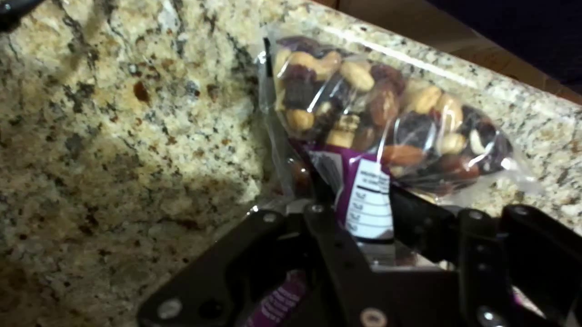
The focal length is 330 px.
- Please determine how far apart the point at [126, 36] and the granite counter at [136, 112] are. I need it in cm.
= 4.1
- Please determine how far apart the point at [326, 97] and the point at [255, 120] are. I need it in cm.
= 5.8
- Please determine how far apart the point at [264, 42] and the point at [558, 18] are. I need it in cm.
= 33.0
- Please determine how far apart the point at [70, 267] and the point at [194, 34] are. I need it in cm.
= 16.6
- is the point at [194, 34] further away than 30 cm from cam
Return a boolean.
= False
- How do the point at [264, 42] and the point at [70, 267] compare, which is closer to the camera?
= point at [264, 42]
- depth from camera for the granite counter at [136, 112]
I need it in cm.
= 18.9
- Give me the range from the camera to the point at [558, 18]. I need it in cm.
= 33.4
